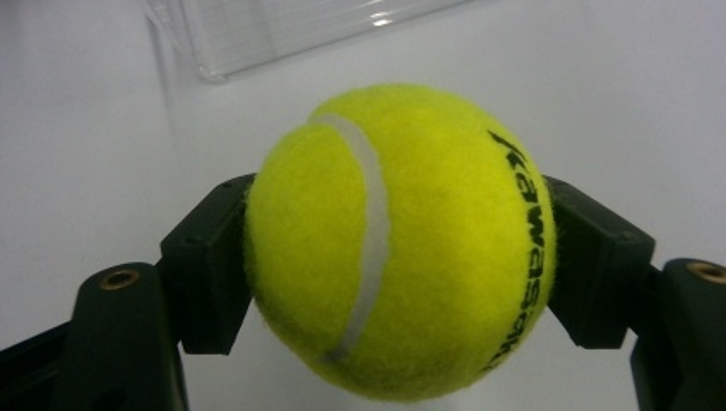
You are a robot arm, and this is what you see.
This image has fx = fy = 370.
Q1. Find the distance between the tennis ball seen at 399,225 and the camera.
A1. 6.4 cm.

Q2. For a two-finger grasp, how wide is the tennis ball seen at 399,225?
A2. 6.3 cm.

